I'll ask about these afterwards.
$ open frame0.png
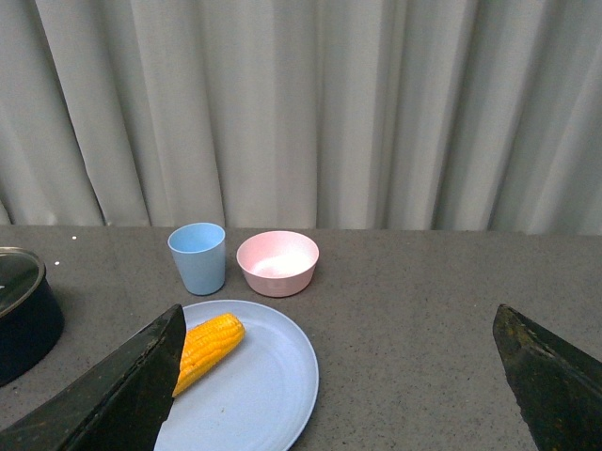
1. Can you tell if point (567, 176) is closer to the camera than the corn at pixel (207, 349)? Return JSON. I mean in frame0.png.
{"value": false}
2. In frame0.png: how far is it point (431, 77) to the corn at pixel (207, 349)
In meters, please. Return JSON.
{"value_m": 0.501}
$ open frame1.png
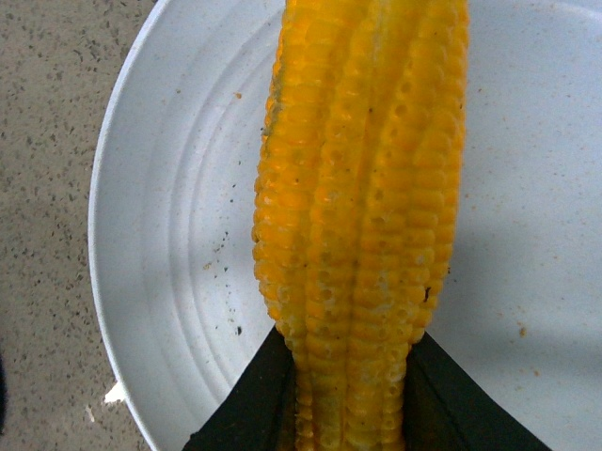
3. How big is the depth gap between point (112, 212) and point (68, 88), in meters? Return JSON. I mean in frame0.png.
{"value_m": 0.137}
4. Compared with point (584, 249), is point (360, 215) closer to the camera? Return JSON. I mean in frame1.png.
{"value": true}
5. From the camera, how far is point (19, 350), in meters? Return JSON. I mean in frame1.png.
{"value_m": 0.183}
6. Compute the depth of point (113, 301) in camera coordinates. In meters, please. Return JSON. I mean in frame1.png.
{"value_m": 0.124}
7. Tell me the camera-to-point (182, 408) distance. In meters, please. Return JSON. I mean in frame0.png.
{"value_m": 0.378}
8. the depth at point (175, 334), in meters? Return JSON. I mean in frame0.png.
{"value_m": 0.092}
